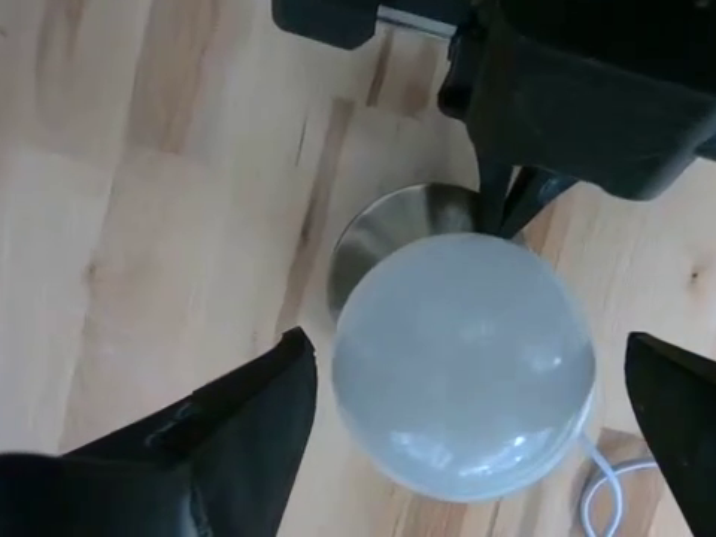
What left-right shift would put the TCP in line with the lightbulb @ (x=463, y=370)?
Left 0.003m.
What's the depth of the lightbulb @ (x=463, y=370) in this frame?
0.098m.
